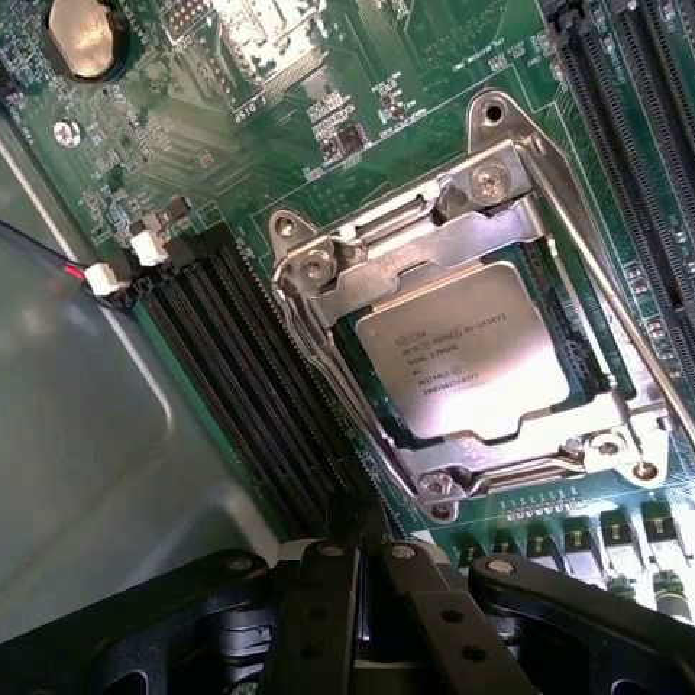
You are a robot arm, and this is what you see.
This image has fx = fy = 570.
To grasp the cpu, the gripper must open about 1.7 inches.
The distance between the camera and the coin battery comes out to 5.6 inches.
